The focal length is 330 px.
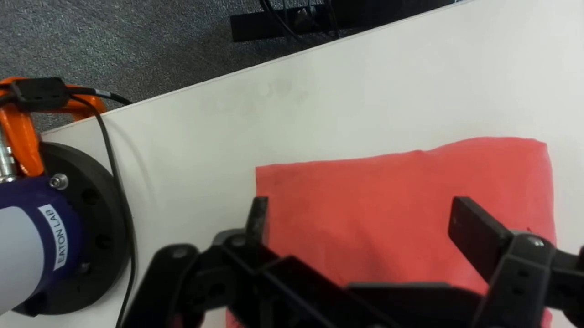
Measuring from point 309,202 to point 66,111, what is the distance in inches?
9.31

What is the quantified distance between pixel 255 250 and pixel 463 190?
0.205m

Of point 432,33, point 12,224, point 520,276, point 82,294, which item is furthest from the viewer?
point 82,294

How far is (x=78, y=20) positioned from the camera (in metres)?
1.018

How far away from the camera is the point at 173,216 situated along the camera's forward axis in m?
0.306

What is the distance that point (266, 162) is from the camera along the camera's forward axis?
296 millimetres

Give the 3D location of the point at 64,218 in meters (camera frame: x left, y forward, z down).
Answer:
(0.187, 0.274, 0.044)

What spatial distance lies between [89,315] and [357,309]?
0.340m

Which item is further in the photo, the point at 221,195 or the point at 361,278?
the point at 221,195

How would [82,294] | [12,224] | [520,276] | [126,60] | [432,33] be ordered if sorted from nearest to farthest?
1. [520,276]
2. [12,224]
3. [432,33]
4. [82,294]
5. [126,60]

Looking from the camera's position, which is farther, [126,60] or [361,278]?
[126,60]

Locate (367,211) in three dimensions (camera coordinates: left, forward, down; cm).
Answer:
(-6.1, 27.4, 3.8)

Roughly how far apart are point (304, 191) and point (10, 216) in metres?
0.215

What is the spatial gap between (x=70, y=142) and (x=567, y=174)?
0.434 metres

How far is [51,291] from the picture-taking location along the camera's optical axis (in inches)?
11.92

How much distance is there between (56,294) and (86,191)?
10.3cm

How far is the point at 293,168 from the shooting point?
11.42 inches

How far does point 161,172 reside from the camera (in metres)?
0.302

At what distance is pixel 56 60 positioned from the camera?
3.433 feet

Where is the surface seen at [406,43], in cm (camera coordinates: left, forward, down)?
(-9.4, 27.8, -10.1)

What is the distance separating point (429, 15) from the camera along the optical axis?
0.274 meters

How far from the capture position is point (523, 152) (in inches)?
9.92

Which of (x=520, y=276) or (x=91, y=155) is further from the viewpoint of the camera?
(x=91, y=155)
